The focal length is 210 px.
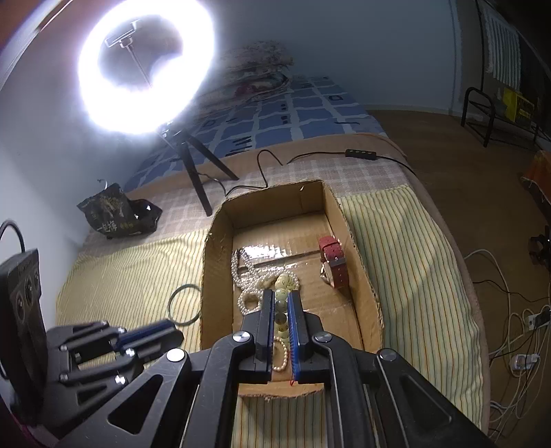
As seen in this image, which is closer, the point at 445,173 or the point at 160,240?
the point at 160,240

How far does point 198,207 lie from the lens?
0.437 m

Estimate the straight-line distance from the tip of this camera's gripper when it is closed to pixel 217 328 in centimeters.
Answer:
13.9

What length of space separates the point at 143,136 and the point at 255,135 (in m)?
0.677

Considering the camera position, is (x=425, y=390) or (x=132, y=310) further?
(x=132, y=310)

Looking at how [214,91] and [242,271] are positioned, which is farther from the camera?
[214,91]

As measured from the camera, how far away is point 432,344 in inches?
7.13

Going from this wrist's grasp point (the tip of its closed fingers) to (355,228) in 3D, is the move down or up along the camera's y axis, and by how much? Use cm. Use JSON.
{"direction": "up", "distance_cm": 5.2}

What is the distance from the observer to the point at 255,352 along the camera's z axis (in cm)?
7.6

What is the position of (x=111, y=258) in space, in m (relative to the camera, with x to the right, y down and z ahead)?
(-0.413, 0.049, 0.407)

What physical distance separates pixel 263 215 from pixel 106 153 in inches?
32.00

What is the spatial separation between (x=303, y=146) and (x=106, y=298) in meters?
0.593

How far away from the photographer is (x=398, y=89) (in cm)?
114.4

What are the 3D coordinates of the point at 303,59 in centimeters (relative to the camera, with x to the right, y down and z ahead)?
(17.8, -124.0, 105.7)

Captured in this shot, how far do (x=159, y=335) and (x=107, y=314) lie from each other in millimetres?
330

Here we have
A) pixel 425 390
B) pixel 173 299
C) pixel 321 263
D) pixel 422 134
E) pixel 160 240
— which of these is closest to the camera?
pixel 425 390

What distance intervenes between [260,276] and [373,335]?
0.555 ft

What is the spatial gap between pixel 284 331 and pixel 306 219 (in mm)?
230

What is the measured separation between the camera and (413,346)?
0.188 m

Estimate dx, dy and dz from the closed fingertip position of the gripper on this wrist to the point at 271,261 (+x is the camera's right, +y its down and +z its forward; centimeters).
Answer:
(-0.9, -0.5, 17.3)

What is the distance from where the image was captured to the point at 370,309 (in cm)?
18.8

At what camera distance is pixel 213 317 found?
227 mm

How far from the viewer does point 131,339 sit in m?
0.123

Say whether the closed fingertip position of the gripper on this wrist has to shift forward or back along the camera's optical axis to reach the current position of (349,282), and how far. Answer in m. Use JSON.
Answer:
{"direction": "forward", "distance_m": 0.118}

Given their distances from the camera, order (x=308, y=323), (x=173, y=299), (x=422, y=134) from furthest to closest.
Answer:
(x=422, y=134), (x=173, y=299), (x=308, y=323)

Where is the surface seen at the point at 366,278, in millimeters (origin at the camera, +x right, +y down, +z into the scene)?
(88, 39, 193)

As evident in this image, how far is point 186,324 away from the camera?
27.3cm
